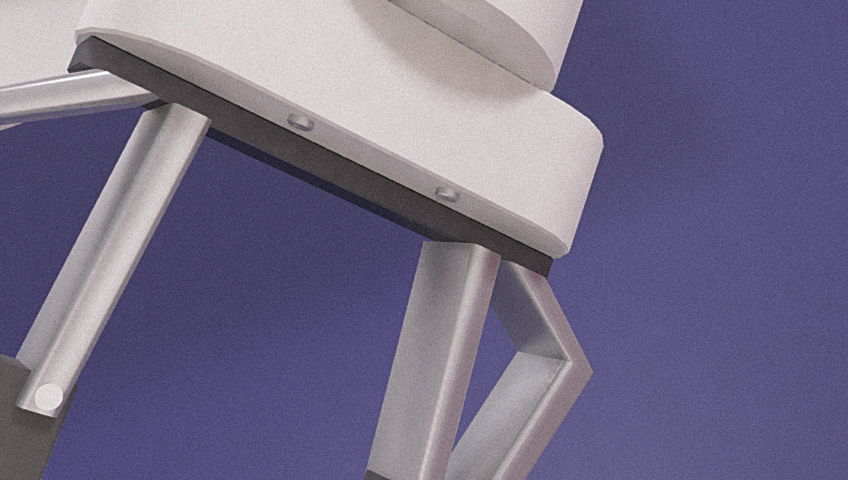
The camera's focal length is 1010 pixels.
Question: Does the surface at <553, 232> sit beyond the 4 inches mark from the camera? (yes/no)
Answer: Yes

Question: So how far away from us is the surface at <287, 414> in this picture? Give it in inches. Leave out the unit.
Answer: 51.2

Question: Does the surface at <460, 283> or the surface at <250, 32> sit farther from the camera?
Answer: surface at <460, 283>

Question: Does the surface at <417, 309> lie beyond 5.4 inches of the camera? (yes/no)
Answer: Yes

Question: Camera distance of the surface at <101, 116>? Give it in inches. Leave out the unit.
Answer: 59.8

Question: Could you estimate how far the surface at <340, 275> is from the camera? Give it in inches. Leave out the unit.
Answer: 54.9

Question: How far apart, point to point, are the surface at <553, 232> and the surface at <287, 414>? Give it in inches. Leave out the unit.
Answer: 44.6

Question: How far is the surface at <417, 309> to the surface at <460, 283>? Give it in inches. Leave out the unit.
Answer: 0.6

